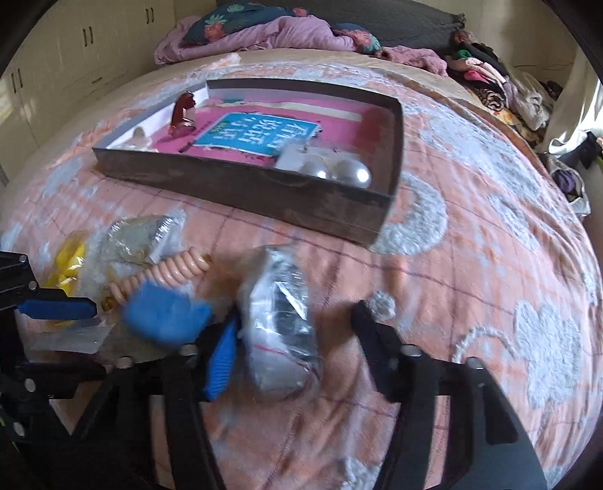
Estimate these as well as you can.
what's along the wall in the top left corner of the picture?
it's a row of cream cabinets with dark handles.
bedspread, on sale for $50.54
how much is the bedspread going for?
$50.54
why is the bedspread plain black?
it isn't black, it's a peachy pink with lines and pale flower shapes.
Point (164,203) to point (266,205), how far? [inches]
Point (266,205) lies at a distance from point (164,203) of about 3.5 inches.
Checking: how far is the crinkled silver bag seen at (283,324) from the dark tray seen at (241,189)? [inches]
The dark tray seen at (241,189) lies at a distance from the crinkled silver bag seen at (283,324) of about 3.4 inches.
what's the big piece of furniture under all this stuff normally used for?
sleeping on
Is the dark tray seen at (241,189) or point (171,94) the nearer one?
For the dark tray seen at (241,189) versus point (171,94), closer to the camera is the dark tray seen at (241,189).
